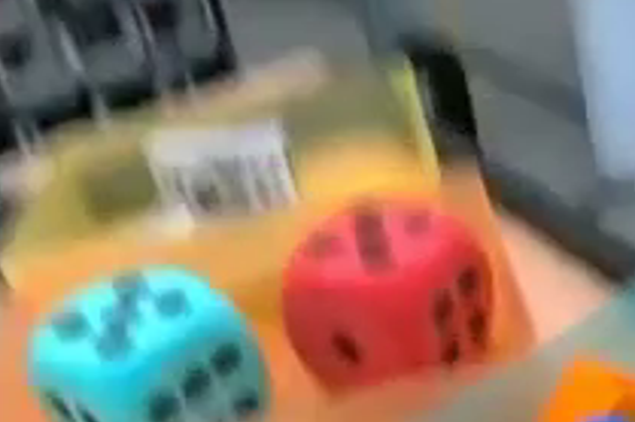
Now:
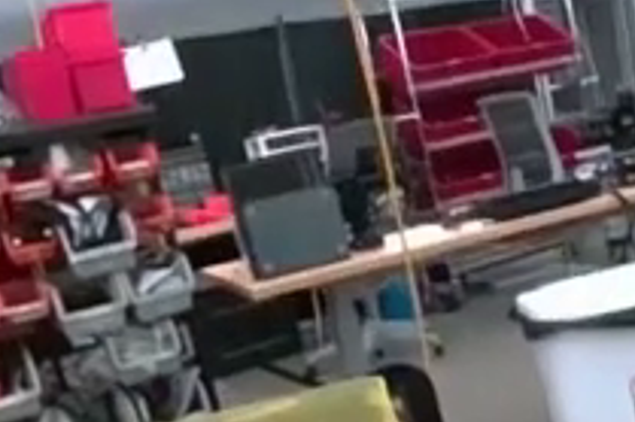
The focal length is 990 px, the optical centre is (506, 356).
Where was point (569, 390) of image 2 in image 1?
[597, 26]
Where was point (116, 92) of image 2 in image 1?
out of view
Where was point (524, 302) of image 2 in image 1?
out of view
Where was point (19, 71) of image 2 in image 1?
out of view
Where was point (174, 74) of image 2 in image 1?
out of view
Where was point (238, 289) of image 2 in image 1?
out of view
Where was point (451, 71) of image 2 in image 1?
out of view
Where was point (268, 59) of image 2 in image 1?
out of view
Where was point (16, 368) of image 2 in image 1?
out of view
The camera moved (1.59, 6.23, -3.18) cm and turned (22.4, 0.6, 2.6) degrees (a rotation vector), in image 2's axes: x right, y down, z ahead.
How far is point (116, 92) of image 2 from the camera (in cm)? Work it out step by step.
In image 1: out of view, so can't triangulate
Depth by eye: about 216.3 cm
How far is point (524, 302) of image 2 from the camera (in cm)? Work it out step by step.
In image 1: out of view, so can't triangulate
Depth by eye: about 230.9 cm
